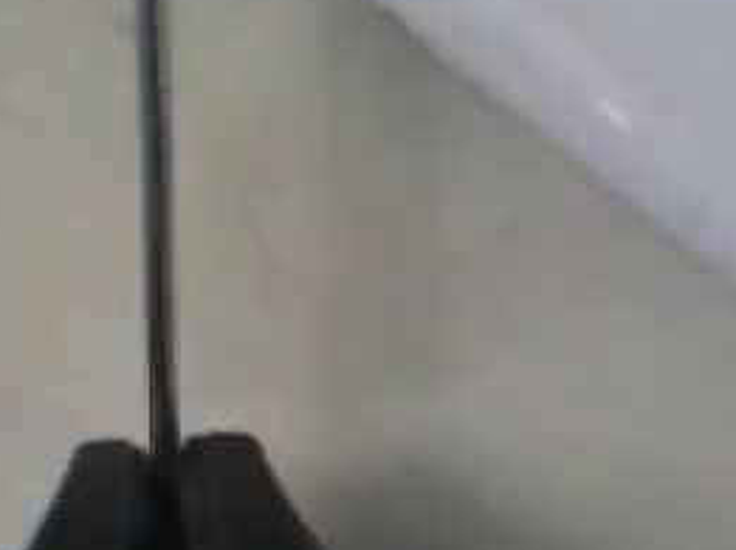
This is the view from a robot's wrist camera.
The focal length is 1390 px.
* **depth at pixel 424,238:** 5.2 in
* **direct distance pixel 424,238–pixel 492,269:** 0.3 in
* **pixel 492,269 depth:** 5.2 in
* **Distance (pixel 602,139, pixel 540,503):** 1.6 in
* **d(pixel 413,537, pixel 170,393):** 1.1 in
